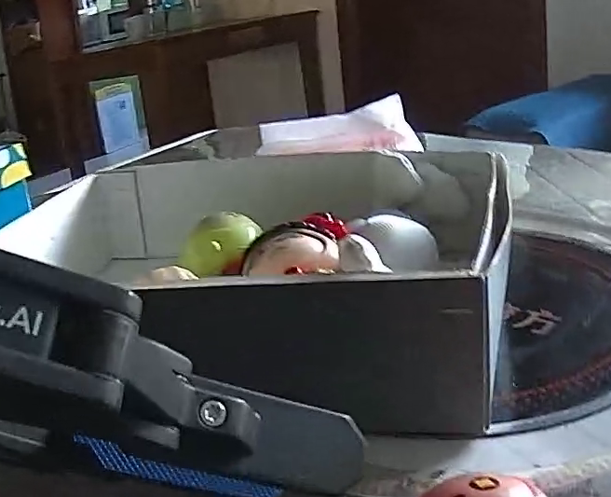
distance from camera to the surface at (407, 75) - 270 cm
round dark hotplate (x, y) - (597, 329)
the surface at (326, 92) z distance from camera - 281 cm
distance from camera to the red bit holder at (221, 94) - not in the image
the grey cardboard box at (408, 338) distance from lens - 26 cm
